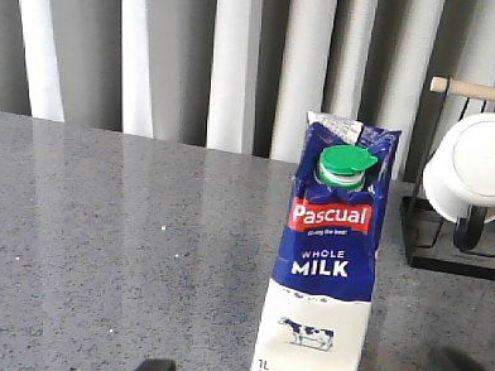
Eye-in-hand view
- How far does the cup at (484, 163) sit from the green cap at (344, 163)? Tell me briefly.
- Roughly 228 millimetres in a straight line.
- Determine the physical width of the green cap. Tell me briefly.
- Around 28 millimetres, I'd say.
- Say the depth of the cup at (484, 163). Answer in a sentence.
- The cup at (484, 163) sits about 555 millimetres away.
